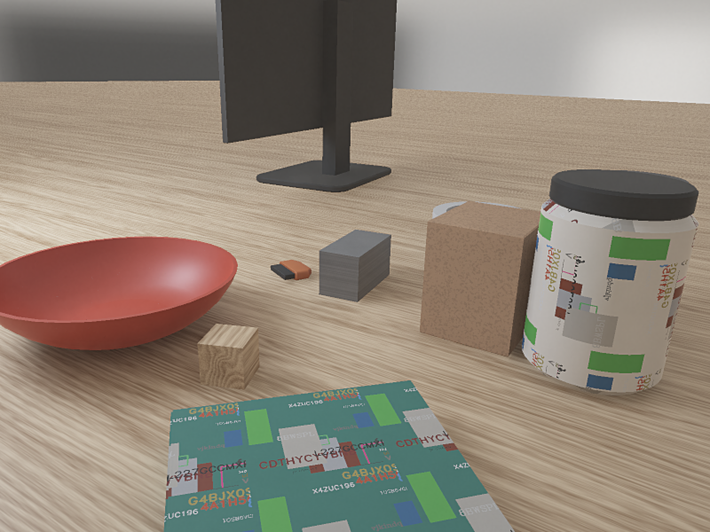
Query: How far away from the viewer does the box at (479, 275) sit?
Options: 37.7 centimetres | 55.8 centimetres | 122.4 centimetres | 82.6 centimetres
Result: 37.7 centimetres
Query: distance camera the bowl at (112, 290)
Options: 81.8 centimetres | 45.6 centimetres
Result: 45.6 centimetres
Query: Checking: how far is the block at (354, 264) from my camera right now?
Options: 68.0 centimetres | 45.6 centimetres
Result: 45.6 centimetres
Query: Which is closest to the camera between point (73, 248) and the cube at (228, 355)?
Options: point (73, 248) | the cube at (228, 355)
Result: the cube at (228, 355)
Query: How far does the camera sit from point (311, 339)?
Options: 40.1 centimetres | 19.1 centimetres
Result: 40.1 centimetres
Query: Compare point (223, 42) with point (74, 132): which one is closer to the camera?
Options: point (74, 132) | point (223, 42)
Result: point (223, 42)
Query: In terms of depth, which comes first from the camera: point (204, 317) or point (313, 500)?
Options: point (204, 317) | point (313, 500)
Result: point (313, 500)
